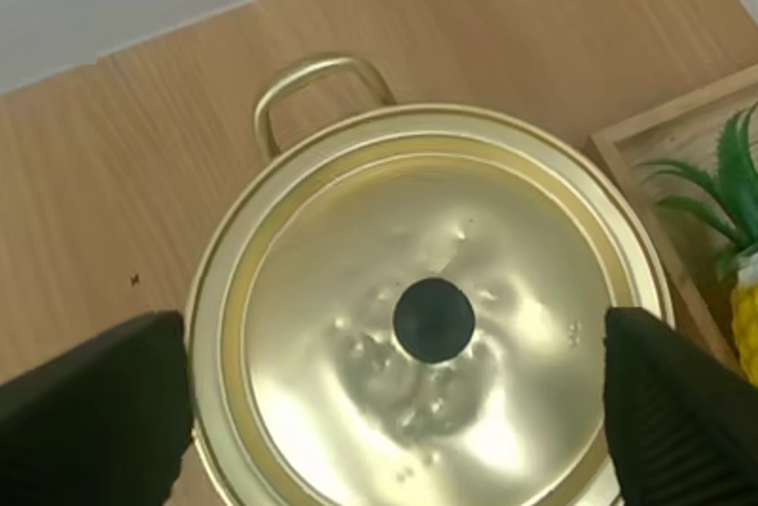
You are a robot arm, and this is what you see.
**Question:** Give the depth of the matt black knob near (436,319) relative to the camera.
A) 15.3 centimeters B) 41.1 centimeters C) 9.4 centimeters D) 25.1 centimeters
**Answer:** D

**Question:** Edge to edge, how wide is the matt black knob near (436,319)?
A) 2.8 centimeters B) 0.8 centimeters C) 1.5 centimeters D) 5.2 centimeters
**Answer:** A

